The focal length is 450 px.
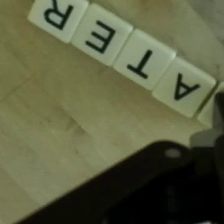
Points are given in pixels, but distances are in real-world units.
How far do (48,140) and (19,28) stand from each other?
0.051 m

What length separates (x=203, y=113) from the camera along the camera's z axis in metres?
0.175

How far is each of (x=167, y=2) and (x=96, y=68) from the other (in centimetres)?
4.0

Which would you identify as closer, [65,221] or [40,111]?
[65,221]

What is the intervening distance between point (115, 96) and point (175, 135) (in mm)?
30

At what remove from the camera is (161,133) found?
0.187m

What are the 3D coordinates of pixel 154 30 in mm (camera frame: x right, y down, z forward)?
(16, -31, 167)

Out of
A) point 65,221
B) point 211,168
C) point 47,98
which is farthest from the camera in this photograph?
point 47,98

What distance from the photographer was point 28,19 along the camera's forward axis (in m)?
0.178

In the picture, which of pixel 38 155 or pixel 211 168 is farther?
pixel 38 155

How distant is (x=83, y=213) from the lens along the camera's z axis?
9.9cm

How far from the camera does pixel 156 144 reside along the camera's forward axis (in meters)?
0.123

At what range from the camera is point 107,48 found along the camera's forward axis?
170 mm

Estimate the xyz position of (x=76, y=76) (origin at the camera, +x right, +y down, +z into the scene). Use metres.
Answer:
(-0.014, -0.015, 0.185)

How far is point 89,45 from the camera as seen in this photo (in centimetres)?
17.1

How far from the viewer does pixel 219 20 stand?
0.159 m

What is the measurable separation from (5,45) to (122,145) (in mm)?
64
